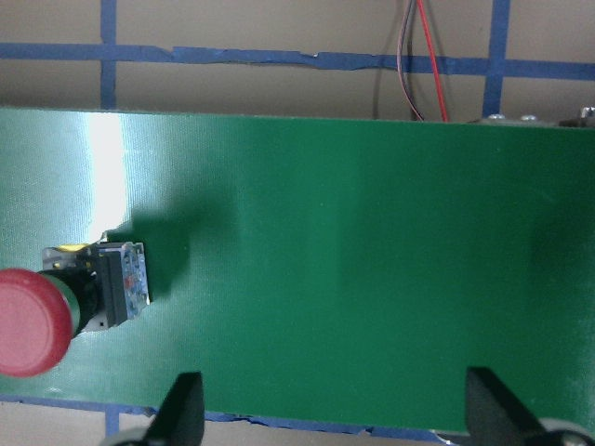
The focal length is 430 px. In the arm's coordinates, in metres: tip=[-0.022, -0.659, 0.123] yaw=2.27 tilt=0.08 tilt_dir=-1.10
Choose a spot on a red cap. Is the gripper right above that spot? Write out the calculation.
Red cap: at (35, 320)
Going straight down, the gripper lands at: (332, 337)
Error right in the image ≈ -0.102 m
Error up in the image ≈ 0.027 m
Image right, in the arm's axes = (cos(yaw), sin(yaw)) = (cos(2.27), sin(2.27)) = (-0.644, 0.765)
Image up, in the arm's axes = (-sin(yaw), cos(yaw)) = (-0.765, -0.644)
Move = error right · image right + error up · image up = -0.102 · (-0.644, 0.765) + 0.027 · (-0.765, -0.644) = (0.045, -0.095) m
Goal = tip + move = (-0.022, -0.659) + (0.045, -0.095) = (0.023, -0.754) m
Length of the move = √(0.045² + (-0.095)²) = 0.105 m
Lined up (within 0.02 m)? 0.105 ≥ 0.02, so no
